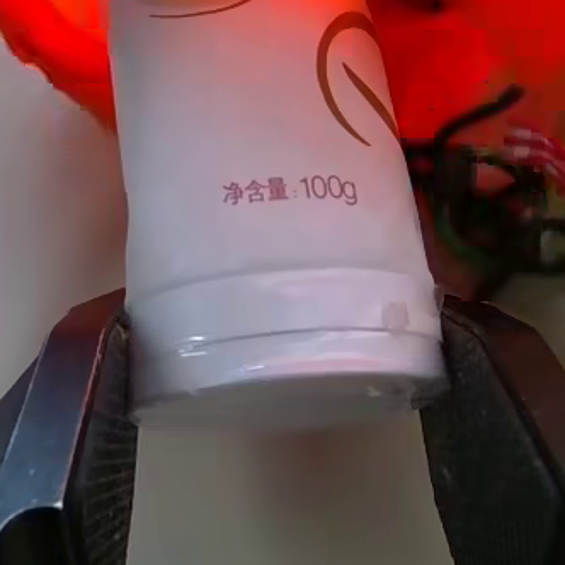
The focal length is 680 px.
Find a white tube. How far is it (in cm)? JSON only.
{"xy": [257, 172], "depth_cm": 8.3}
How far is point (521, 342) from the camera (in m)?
0.076
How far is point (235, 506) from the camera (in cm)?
8.8
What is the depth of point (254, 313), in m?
0.076
